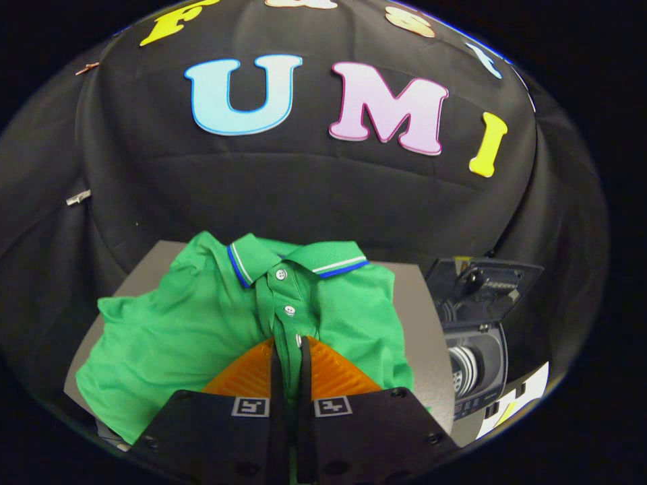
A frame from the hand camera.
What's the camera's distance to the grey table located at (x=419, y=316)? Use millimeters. Roughly 205mm from the viewpoint.
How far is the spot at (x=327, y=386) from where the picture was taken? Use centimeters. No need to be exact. Close to 8cm.
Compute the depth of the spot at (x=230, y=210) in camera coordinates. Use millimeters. Close to 676mm.
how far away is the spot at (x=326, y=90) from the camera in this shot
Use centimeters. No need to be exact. The depth is 45cm.
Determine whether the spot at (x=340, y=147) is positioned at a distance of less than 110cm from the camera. yep
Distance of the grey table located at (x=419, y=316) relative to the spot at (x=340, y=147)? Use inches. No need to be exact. It's about 22in.
